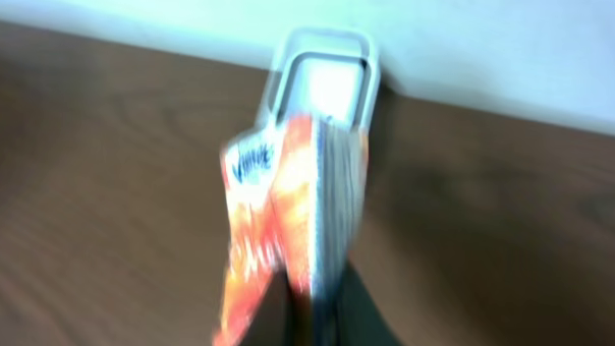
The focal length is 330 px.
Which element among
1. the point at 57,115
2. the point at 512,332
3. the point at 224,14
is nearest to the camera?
the point at 512,332

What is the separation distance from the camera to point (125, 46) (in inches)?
18.49

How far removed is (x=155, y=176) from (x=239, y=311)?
0.941 ft

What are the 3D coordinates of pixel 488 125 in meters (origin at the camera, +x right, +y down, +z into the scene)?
(0.188, -0.049, 0.342)

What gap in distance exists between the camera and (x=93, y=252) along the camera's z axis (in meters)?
0.32

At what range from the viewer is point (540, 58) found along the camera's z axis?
0.29 m

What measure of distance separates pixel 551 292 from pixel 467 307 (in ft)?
0.22

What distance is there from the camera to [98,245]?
318 millimetres

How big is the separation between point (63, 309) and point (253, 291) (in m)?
0.29

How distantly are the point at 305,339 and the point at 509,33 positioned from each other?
30.8 centimetres

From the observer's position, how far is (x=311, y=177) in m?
0.08

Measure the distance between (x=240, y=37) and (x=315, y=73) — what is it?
161mm

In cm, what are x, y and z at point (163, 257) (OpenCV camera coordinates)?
(-13.4, 7.9, 30.5)

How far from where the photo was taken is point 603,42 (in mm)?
257

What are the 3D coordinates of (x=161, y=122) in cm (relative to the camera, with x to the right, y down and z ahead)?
(-17.3, -6.0, 39.0)

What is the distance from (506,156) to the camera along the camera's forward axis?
322mm

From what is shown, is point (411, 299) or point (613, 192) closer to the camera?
point (411, 299)

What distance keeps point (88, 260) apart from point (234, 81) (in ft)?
0.82

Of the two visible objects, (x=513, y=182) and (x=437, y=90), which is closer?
(x=513, y=182)

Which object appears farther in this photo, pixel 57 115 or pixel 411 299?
pixel 57 115

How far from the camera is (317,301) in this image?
77 millimetres

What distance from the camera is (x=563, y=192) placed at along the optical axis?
0.30 meters

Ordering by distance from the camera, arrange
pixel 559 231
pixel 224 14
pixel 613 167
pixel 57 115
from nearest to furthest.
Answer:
pixel 559 231 → pixel 613 167 → pixel 224 14 → pixel 57 115
